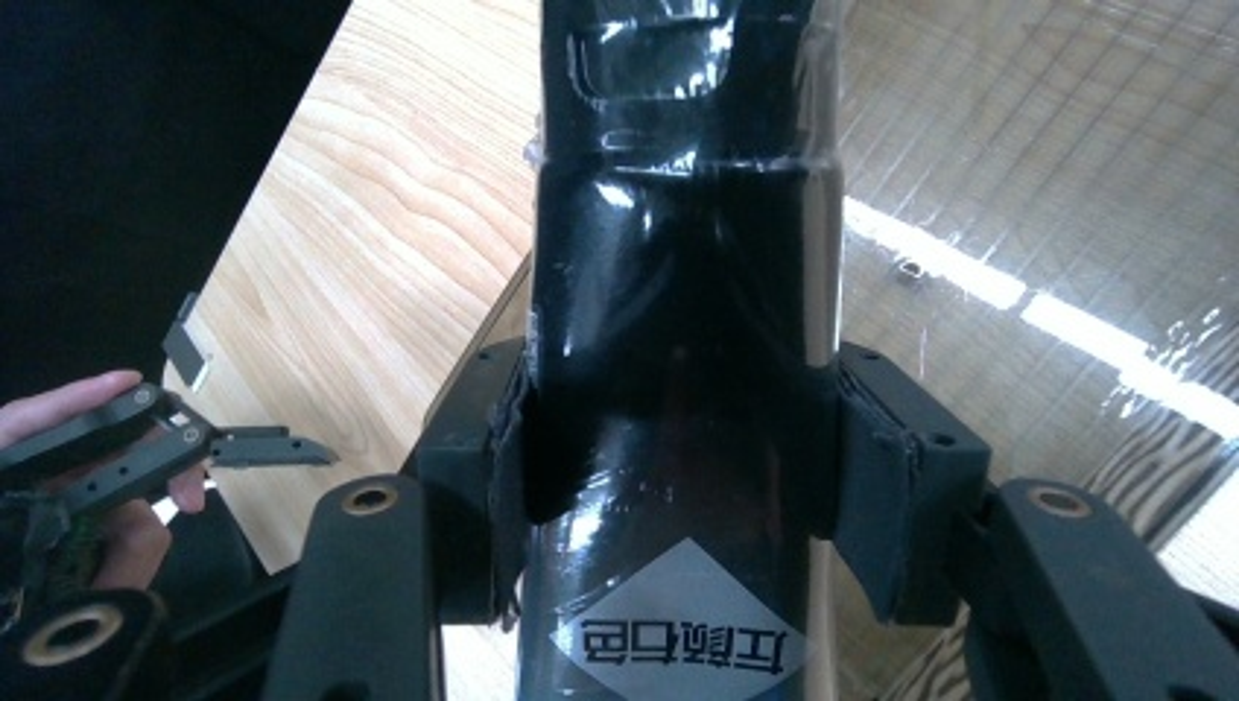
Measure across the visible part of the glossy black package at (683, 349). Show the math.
True span ≈ 3.9 cm
Opposite edges: (530, 345), (831, 353)
Span in pixels = sqrt((831 - 530)^2 + (353 - 345)^2) = 301 px
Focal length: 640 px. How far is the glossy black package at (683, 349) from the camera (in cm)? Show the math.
Distance from the camera = focal length * true span / span in pixels = 640 * 3.9 / 301 = 8.3 cm
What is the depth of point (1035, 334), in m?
0.190
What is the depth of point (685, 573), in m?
0.077
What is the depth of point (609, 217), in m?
0.076
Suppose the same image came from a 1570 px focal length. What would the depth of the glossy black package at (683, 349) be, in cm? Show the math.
Distance from the camera = focal length * true span / span in pixels = 1570 * 3.9 / 301 = 20.3 cm
